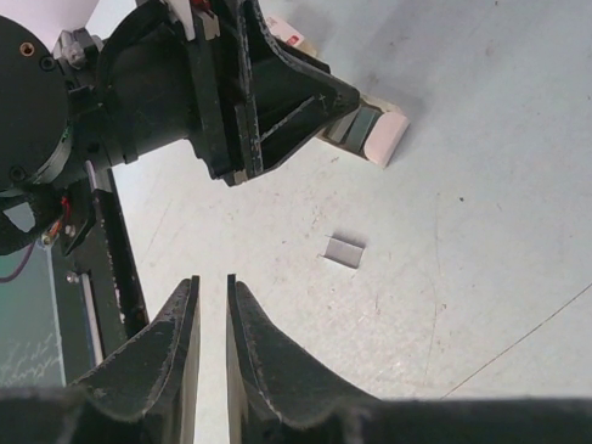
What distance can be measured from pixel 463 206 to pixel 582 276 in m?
0.062

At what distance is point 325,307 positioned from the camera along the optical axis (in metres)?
0.317

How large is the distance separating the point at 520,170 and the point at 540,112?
0.028 meters

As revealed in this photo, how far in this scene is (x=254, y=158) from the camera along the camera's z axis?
267mm

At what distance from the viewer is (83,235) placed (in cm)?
55.8

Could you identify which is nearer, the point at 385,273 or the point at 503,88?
the point at 503,88

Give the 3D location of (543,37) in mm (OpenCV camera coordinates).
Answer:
(115, -87, 267)

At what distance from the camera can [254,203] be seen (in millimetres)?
382

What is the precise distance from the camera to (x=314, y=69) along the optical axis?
27.6 cm

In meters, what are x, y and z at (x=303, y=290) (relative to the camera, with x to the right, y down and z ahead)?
(0.003, 0.043, 0.332)

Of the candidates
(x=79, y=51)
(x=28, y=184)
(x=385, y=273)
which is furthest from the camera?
(x=385, y=273)

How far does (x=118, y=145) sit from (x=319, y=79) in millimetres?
112

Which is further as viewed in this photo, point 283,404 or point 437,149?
point 437,149

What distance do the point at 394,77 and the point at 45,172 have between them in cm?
21.9

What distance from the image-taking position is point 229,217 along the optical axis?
0.398 meters

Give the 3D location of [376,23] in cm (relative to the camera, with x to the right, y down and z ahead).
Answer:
(4.9, -12.4, 34.1)

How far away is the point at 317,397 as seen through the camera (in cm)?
7.1

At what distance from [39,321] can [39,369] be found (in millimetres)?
60

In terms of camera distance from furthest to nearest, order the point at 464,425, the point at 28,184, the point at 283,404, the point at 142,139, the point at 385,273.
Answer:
the point at 385,273, the point at 142,139, the point at 28,184, the point at 283,404, the point at 464,425

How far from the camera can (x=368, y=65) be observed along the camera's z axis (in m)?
0.337

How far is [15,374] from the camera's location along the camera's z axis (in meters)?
0.615

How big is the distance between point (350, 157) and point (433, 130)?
5.3cm
